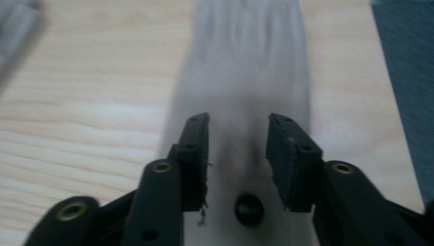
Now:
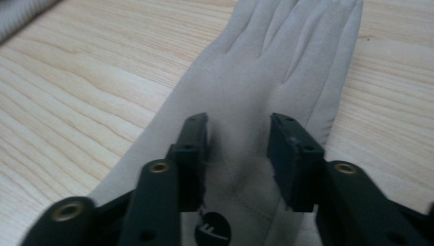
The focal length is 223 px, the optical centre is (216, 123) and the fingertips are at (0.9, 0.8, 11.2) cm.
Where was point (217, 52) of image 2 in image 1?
[195, 61]
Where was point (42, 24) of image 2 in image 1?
[14, 85]
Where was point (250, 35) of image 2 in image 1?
[218, 41]
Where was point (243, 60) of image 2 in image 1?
[220, 66]
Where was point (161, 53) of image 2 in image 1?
[142, 79]
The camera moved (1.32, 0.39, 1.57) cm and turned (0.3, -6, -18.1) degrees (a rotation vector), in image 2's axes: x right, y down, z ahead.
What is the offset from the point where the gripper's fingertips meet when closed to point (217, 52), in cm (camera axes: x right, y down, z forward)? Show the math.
In image 1: (195, 61)
Lens distortion: small
Without the rotation = (195, 61) rotated by (-0.3, 6, 18.1) degrees = (238, 62)
Disparity in x = 238 - 217 = 21 px
Pixels from centre = 238 - 216 = 22 px
Depth = (focal length * move right - pixels from centre * move ahead) / disparity = (223 * 1.32 - 22 * 1.57) / 21 = (294.36 - 34.54) / 21 = 259.82 / 21 = 12.4 cm
Right of the camera = (x - centre x) * depth / focal length = (217 - 216) * 12.4 / 223 = 0.1 cm
Down from the camera = (y - centre y) * depth / focal length = (52 - 123) * 12.4 / 223 = -3.9 cm
From the fingertips = (right, down, depth) - fingertips = (0.1, -3.9, 12.4) - (0.9, 0.8, 11.2) = (-0.8, -4.7, 1.2) cm
Between the fingers? no
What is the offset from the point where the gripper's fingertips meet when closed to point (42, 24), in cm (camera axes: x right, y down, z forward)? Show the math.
In image 1: (14, 85)
Lens distortion: small
Without the rotation = (14, 85) rotated by (-0.3, 6, 18.1) degrees = (72, 37)
Disparity in x = 72 - 42 = 30 px
Pixels from centre = 72 - 216 = -144 px
Depth = (focal length * move right - pixels from centre * move ahead) / disparity = (223 * 1.32 - (-144) * 1.57) / 30 = (294.36 - (-226.08)) / 30 = 520.44 / 30 = 17.3 cm
Right of the camera ≈ -13.6 cm
Down from the camera ≈ -7.8 cm
From the fingertips = (right, down, depth) - fingertips = (-13.6, -7.8, 17.3) - (0.9, 0.8, 11.2) = (-14.5, -8.6, 6.1) cm
Between the fingers? no
